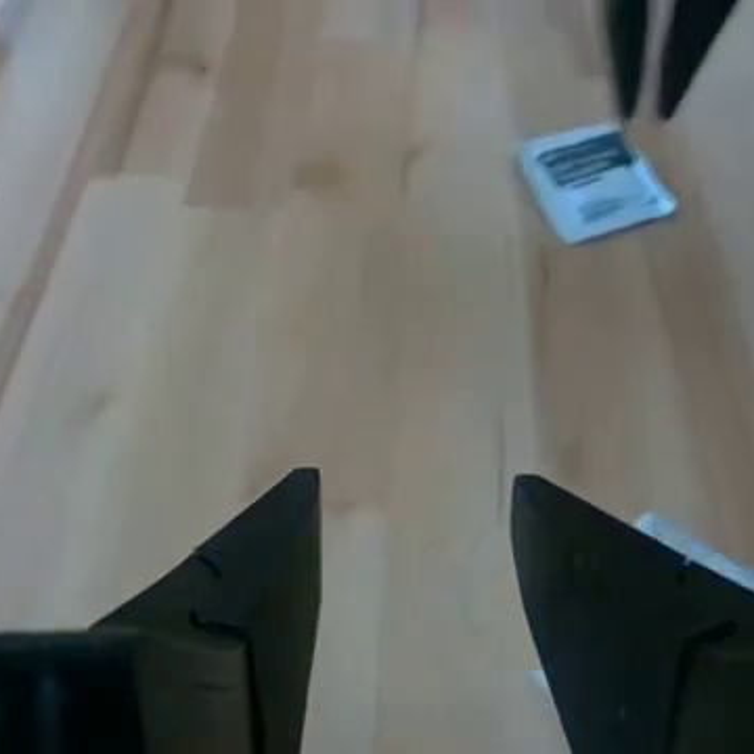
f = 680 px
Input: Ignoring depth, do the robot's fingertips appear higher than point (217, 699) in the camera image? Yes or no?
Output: Yes.
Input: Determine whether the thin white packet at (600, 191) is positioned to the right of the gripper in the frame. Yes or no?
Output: Yes.
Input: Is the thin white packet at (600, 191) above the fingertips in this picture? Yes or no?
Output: Yes.
